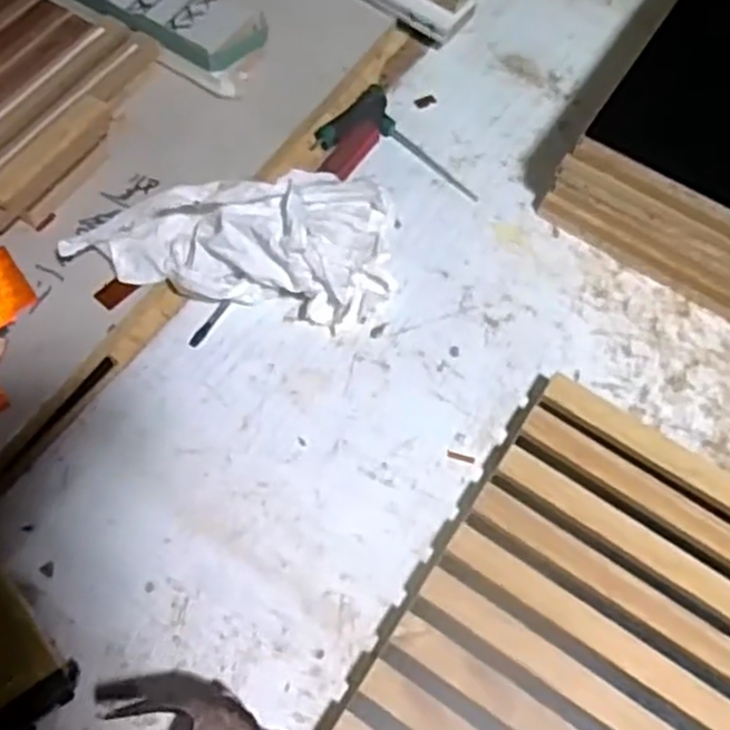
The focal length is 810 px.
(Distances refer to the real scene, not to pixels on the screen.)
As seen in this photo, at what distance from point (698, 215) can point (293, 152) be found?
0.958ft

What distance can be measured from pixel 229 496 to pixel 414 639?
140 mm

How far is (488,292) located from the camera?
0.589 m

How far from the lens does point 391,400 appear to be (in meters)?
0.545

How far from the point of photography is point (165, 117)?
0.610m

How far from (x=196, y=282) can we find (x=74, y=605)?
21.4 centimetres

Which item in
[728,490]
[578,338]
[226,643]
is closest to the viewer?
[226,643]

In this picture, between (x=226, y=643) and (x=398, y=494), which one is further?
(x=398, y=494)

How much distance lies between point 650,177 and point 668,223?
3.9 centimetres

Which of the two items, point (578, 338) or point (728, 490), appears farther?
point (578, 338)

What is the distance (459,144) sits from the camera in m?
0.647

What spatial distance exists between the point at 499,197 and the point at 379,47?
17.5cm

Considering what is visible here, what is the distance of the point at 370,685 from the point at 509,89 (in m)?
0.481

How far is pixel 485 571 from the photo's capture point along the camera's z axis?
0.482 m

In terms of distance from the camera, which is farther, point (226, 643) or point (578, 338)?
point (578, 338)

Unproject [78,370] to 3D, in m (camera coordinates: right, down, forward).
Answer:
(-0.188, 0.004, 0.524)

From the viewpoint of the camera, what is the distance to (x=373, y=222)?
54.6 centimetres

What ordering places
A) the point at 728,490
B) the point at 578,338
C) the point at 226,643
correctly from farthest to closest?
the point at 578,338
the point at 728,490
the point at 226,643

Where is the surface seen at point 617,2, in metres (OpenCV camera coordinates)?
(0.226, -0.324, 0.741)

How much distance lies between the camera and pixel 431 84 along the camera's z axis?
673 mm

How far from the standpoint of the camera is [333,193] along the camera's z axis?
54.1 cm

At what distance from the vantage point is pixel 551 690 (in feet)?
1.493

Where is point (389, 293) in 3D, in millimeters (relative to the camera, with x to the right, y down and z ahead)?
(17, -50, 574)
